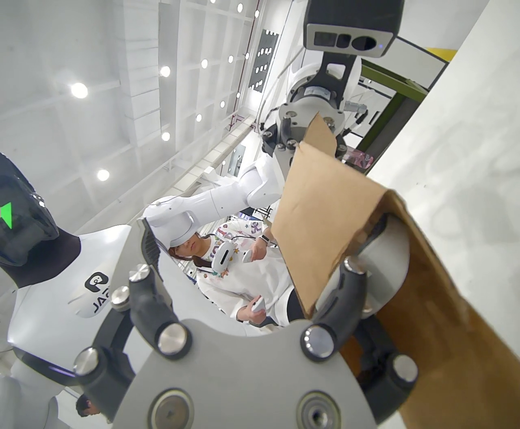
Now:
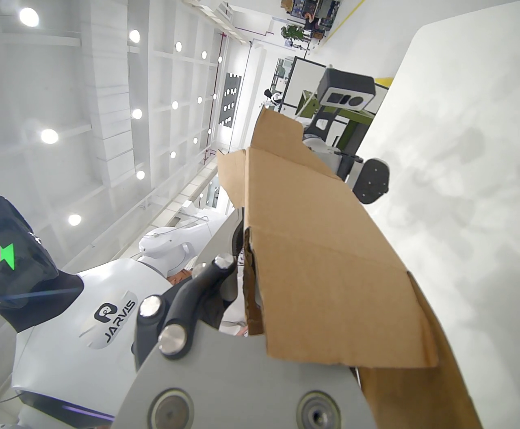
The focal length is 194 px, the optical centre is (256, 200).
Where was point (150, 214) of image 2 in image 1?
[173, 177]
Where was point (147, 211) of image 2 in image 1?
[170, 173]
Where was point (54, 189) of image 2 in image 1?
[85, 144]
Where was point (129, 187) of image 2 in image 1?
[155, 148]
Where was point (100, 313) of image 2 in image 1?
[91, 282]
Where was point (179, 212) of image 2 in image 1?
[200, 177]
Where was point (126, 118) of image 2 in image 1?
[154, 75]
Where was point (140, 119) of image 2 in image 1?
[168, 77]
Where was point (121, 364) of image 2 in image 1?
hidden
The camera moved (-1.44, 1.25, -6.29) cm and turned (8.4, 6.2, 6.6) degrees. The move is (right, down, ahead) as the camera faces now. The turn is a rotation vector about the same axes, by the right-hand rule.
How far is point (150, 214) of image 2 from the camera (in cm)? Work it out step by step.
In image 1: (173, 177)
Lens distortion: small
With the camera's turn undone = (173, 177) rotated by (-8.4, -6.2, -6.6) degrees = (147, 216)
Parallax in x = 147 − 150 = -3 px, too small to triangulate
Depth ≈ 556.9 cm
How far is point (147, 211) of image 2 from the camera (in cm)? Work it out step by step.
In image 1: (170, 173)
Lens distortion: small
With the camera's turn undone = (170, 173) rotated by (-8.4, -6.2, -6.6) degrees = (143, 213)
Parallax in x = 143 − 147 = -4 px, too small to triangulate
Depth ≈ 542.4 cm
